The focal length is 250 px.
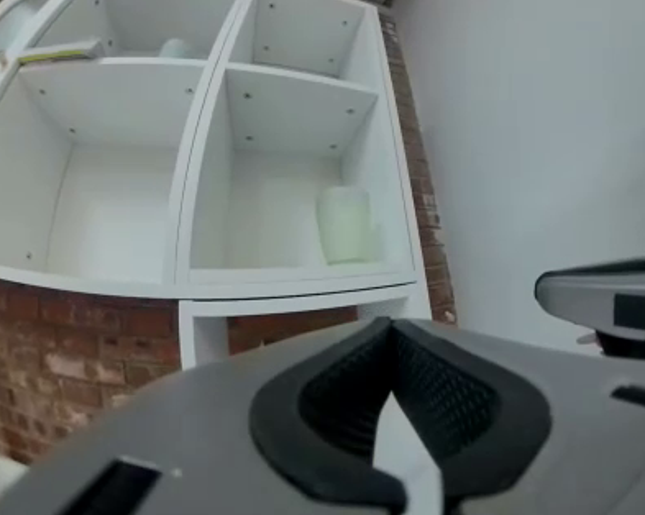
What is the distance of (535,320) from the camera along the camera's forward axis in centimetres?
42.3

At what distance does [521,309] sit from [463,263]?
21.1 centimetres

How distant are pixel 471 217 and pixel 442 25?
727 mm

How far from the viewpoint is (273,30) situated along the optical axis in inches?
18.53

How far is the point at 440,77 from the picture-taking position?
2.045 feet

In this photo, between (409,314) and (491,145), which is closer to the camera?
(409,314)

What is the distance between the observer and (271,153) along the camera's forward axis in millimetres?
543

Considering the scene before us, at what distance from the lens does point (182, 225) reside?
270mm

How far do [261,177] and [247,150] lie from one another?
0.07 metres

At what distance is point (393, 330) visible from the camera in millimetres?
103

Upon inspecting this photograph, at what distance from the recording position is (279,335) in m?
0.57

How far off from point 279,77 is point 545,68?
556 millimetres

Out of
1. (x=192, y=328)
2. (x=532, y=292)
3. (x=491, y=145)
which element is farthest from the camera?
(x=491, y=145)

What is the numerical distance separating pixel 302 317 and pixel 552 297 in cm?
51.2

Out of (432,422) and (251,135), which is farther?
(251,135)

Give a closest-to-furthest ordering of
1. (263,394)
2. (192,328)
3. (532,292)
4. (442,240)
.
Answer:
(263,394) < (192,328) < (532,292) < (442,240)

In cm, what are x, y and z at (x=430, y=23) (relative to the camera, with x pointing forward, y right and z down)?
(61.9, 36.4, -89.3)

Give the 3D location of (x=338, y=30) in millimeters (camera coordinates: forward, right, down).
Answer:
(463, 5, -557)

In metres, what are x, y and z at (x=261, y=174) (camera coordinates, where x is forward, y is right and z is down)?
(0.538, -0.139, -0.177)

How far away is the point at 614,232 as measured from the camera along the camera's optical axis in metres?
0.23

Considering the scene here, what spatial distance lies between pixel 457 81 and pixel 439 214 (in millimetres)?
440

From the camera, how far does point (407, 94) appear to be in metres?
0.78

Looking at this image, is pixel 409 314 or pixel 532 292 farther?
pixel 532 292
